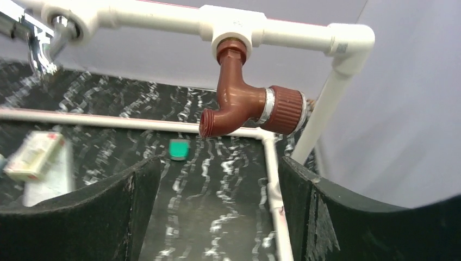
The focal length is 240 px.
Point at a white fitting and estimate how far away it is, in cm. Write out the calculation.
Location: (226, 23)
Opposite edges: (200, 30), (261, 38)
Span in the image = sqrt((261 - 200)**2 + (38 - 30)**2) = 62 px
Actual span ~ 5.9 cm
Depth = focal length * actual span / span in the image = 240 * 5.9 / 62 = 22.8 cm
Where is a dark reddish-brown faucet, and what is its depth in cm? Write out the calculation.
Location: (273, 105)
Opposite edges: (217, 87), (307, 108)
Span in the image = sqrt((307 - 217)**2 + (108 - 87)**2) = 92 px
Actual span ~ 7.0 cm
Depth = focal length * actual span / span in the image = 240 * 7.0 / 92 = 18.3 cm
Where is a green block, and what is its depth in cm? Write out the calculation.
Location: (178, 144)
Opposite edges: (179, 139), (179, 160)
Span in the image = 160 - 139 = 21 px
Actual span ~ 5.3 cm
Depth = focal length * actual span / span in the image = 240 * 5.3 / 21 = 60.6 cm
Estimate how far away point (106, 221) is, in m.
0.083
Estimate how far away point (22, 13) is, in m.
0.168
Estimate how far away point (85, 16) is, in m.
0.202
